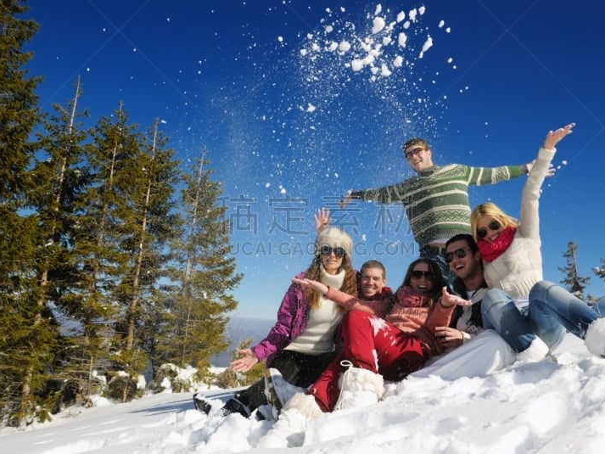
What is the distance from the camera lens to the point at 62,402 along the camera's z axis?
1311cm

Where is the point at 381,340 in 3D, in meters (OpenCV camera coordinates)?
(0.58, 0.84, 2.78)

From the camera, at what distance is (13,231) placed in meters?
9.48

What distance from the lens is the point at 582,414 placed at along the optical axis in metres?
1.54

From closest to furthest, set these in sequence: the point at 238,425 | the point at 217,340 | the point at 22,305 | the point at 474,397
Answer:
the point at 474,397, the point at 238,425, the point at 22,305, the point at 217,340

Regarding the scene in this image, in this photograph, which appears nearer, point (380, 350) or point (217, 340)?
point (380, 350)

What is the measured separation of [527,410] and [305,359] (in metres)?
2.02

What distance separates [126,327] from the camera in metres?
14.9

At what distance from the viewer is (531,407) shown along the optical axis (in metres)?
1.63

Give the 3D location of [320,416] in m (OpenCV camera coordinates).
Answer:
(0.11, 1.11, 2.23)

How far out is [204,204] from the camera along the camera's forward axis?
18968 mm

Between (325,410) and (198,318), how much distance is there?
14869 mm

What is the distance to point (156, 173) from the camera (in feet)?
56.4

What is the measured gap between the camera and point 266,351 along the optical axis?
3242 millimetres

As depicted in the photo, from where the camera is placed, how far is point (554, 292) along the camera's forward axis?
2.41 m

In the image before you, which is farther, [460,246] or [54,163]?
[54,163]

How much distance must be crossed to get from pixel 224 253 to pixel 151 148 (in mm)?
6013

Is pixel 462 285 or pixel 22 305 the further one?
pixel 22 305

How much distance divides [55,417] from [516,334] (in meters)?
13.6

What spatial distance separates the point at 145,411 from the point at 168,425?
3.59 meters

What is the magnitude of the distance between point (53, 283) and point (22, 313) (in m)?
1.35

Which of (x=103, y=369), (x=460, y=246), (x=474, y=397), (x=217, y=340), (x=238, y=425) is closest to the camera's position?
(x=474, y=397)

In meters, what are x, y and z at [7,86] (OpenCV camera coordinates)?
(-7.80, -3.71, 10.32)
